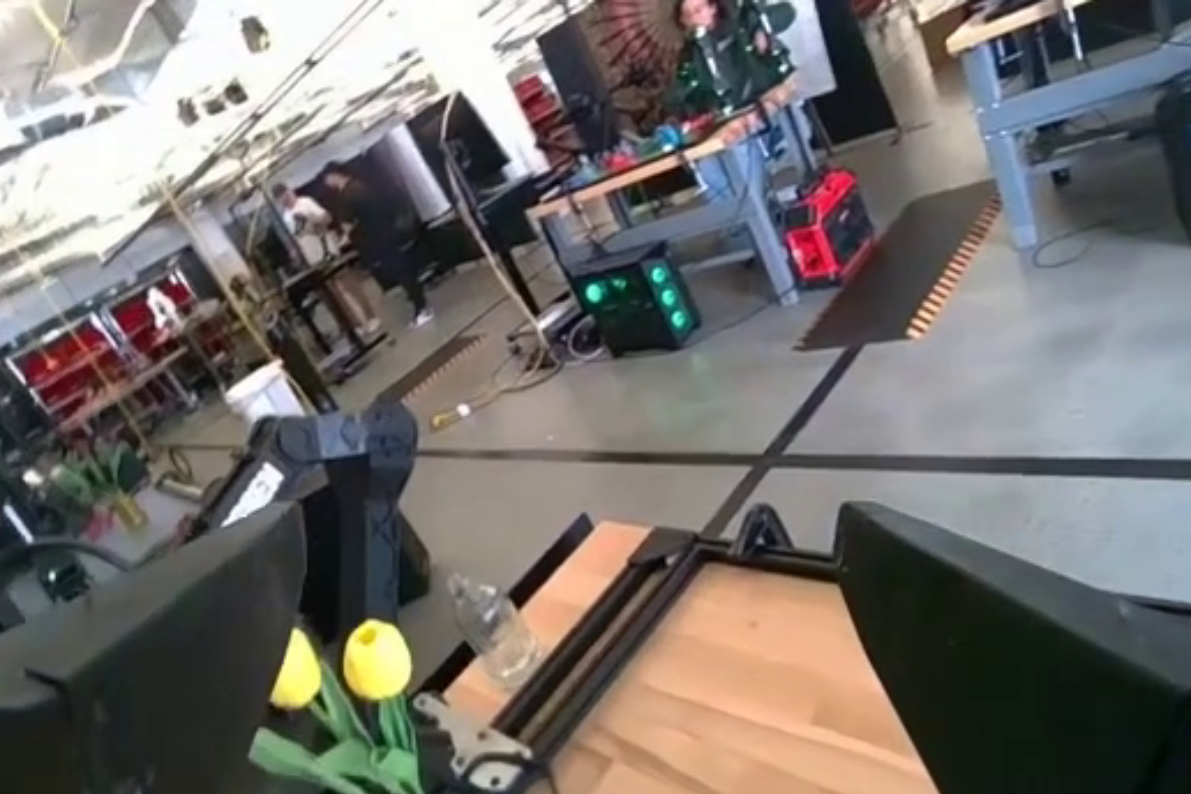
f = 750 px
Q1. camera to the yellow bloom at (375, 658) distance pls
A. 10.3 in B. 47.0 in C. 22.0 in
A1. C

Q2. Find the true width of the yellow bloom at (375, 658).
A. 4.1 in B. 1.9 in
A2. B

